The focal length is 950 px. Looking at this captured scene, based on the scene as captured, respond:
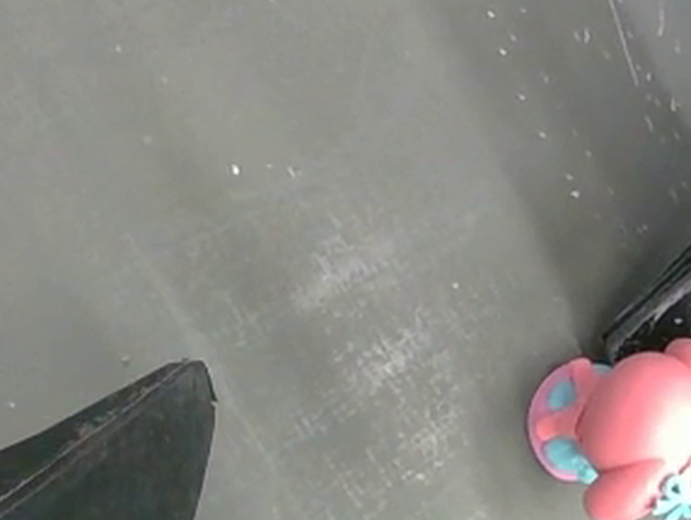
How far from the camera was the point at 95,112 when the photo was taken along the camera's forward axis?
25.7 cm

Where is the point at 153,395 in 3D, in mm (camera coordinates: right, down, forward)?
(-26, 18, 133)

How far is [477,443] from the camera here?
0.28 m

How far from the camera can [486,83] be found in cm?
30.0

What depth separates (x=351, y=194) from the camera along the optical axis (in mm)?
278

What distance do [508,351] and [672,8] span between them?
147mm

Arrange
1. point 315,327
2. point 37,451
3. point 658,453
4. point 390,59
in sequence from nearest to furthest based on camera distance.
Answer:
point 37,451
point 658,453
point 315,327
point 390,59

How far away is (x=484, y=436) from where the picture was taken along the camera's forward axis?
0.28 m

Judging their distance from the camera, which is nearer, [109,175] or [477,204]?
[109,175]

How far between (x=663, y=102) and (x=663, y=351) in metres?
0.10

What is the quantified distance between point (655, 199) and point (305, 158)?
0.412 feet

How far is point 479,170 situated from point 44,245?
0.13 metres

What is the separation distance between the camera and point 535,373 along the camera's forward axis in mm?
289

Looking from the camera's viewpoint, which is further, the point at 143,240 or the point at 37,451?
the point at 143,240

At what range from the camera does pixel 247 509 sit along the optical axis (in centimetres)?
25.3

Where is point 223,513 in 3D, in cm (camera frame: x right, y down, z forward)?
(-3.1, 6.6, 25.1)

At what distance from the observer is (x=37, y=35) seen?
0.26m

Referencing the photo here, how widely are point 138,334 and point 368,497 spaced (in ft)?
0.25

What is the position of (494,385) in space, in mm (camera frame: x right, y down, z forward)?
(45, 38, 283)

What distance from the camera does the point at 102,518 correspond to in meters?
0.11

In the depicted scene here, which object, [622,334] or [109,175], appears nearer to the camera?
[109,175]

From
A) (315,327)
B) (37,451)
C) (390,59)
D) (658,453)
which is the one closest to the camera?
(37,451)
